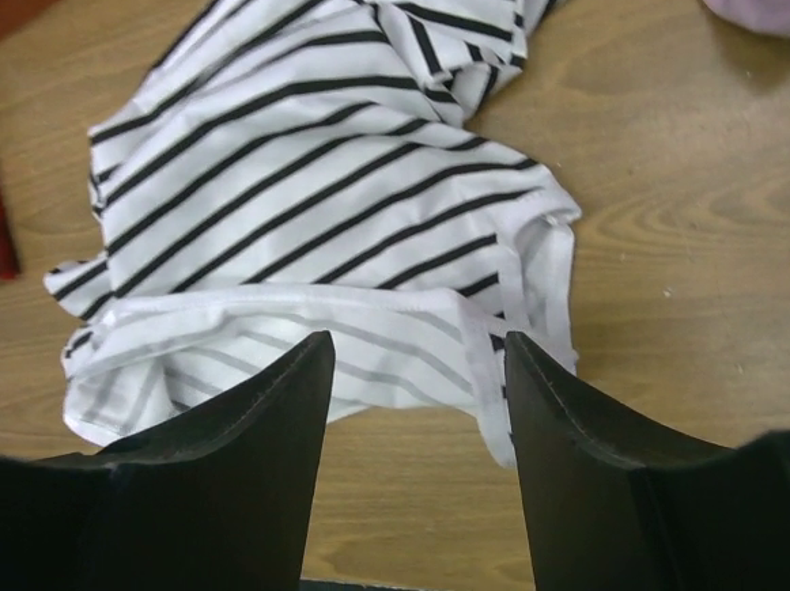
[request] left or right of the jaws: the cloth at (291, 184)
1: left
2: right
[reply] 1
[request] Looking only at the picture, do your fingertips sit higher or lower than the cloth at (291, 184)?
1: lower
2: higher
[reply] 1
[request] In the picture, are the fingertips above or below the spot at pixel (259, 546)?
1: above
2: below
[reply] 1
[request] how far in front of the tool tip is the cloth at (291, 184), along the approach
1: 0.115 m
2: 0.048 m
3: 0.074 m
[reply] 1
